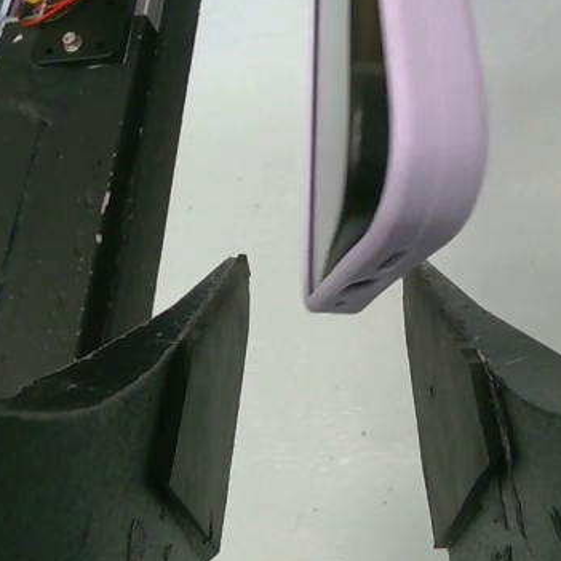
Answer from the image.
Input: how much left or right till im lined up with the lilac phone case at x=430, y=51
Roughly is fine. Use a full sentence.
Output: Taken left-right from the claw, the lilac phone case at x=430, y=51 is located 13 mm right.
